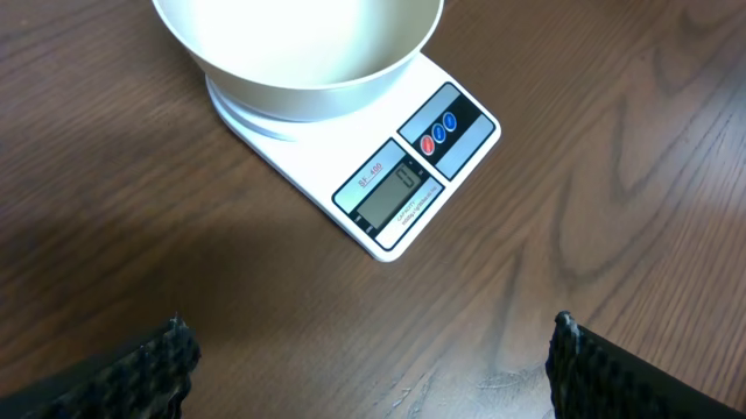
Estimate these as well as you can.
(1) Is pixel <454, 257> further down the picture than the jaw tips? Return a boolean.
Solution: False
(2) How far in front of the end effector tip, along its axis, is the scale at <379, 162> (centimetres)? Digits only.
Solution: 19.0
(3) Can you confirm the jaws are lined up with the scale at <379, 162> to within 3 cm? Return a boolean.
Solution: True
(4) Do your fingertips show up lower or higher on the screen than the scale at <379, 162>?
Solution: Lower
